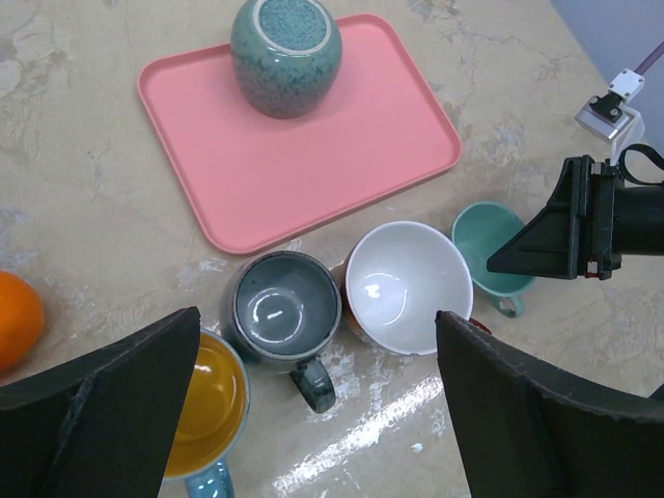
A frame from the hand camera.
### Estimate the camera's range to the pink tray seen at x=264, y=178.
0.405m

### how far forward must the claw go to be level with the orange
0.077m

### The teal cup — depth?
0.418m

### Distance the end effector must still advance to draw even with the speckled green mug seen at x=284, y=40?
0.296m

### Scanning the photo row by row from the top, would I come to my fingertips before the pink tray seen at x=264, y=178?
no

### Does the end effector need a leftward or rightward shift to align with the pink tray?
left

